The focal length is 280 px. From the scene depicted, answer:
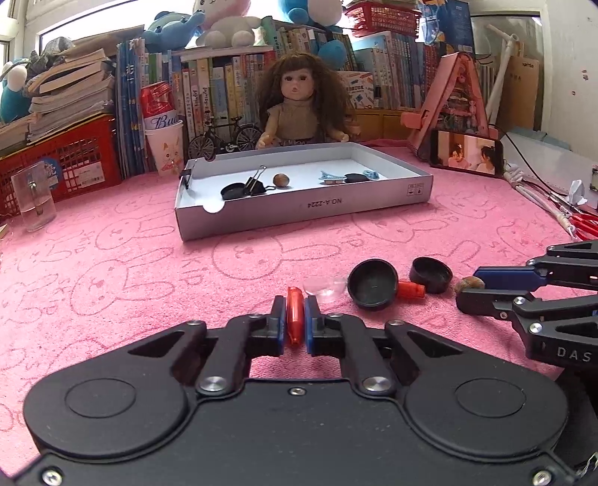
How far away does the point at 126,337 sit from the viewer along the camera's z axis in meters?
0.151

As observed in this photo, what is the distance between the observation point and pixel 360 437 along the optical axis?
42mm

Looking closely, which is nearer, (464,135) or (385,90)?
(464,135)

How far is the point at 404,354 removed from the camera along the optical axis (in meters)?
0.074

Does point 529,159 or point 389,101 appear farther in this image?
point 389,101

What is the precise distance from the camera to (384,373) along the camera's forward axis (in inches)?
2.46

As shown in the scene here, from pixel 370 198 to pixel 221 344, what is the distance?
25.6cm

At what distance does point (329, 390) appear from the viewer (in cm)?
5.8

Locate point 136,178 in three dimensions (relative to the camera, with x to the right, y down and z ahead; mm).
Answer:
(-334, -118, 502)

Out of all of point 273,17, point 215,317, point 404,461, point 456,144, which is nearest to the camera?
point 404,461

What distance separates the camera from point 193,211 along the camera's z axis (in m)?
0.246

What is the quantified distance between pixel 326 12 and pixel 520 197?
24.58 inches

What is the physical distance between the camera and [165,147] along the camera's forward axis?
0.460m

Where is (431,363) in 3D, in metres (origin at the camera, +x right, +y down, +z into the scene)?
(0.036, 0.035, 0.063)

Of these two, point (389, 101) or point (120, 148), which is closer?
point (120, 148)

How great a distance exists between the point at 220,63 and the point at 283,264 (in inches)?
20.60

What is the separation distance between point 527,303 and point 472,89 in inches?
20.27

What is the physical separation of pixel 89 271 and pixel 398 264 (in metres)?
0.284

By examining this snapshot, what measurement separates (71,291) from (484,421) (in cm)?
28.3

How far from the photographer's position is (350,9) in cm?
59.3

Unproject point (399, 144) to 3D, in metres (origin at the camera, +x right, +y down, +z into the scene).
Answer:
(0.257, -0.228, 0.645)

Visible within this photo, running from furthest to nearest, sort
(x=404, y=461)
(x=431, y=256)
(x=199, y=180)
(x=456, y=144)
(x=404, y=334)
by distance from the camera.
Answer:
(x=456, y=144) > (x=199, y=180) > (x=431, y=256) > (x=404, y=334) > (x=404, y=461)

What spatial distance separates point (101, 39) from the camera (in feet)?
1.189
